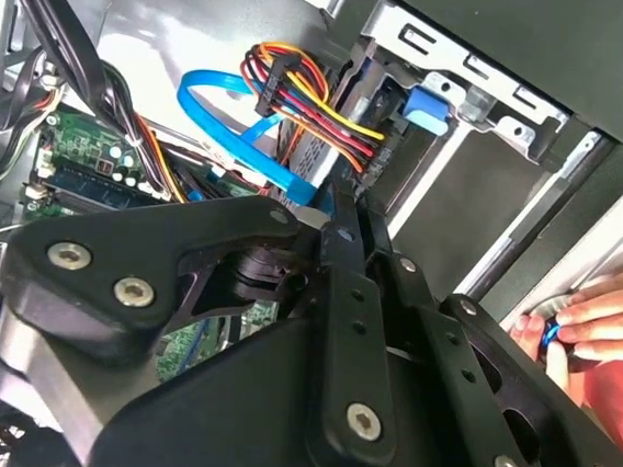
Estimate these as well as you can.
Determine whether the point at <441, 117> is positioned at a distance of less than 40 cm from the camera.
yes

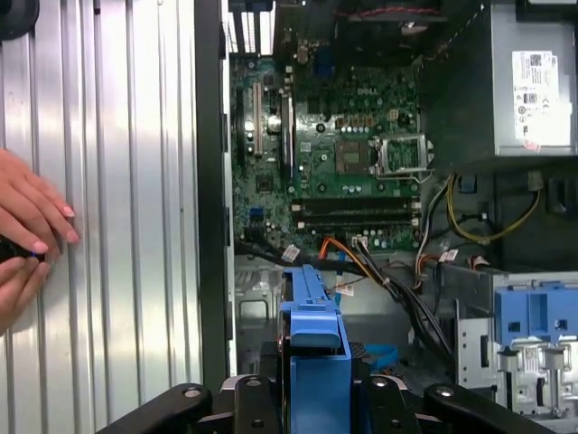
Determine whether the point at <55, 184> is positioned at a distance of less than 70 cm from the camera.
yes

